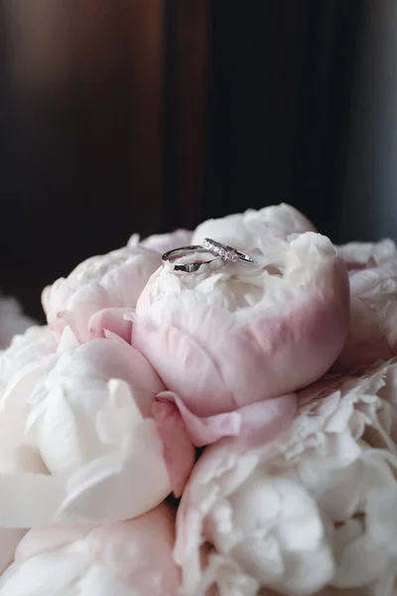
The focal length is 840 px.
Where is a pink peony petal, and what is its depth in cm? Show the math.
Position in the image: (239, 421)
Opposite edges: (185, 423), (293, 417)
Size in the image = √((293 − 185)² + (423 − 417)²) = 108 px
True size ≈ 3.3 cm
Distance = focal length × true size ÷ size in the image = 840 × 3.3 ÷ 108 = 25.7 cm
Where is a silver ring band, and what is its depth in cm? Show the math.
Position in the image: (195, 263)
Opposite edges: (162, 258), (226, 261)
Size in the image = √((226 − 162)² + (261 − 258)²) = 64 px
True size ≈ 2.2 cm
Distance = focal length × true size ÷ size in the image = 840 × 2.2 ÷ 64 = 28.9 cm
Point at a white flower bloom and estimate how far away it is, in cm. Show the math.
Position in the image: (255, 225)
Opposite edges: (194, 233), (308, 220)
Size in the image = √((308 − 194)² + (233 − 220)²) = 115 px
True size ≈ 4.8 cm
Distance = focal length × true size ÷ size in the image = 840 × 4.8 ÷ 115 = 35.1 cm
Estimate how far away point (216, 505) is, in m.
0.248
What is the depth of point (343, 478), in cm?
25.3
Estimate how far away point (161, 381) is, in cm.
26.9
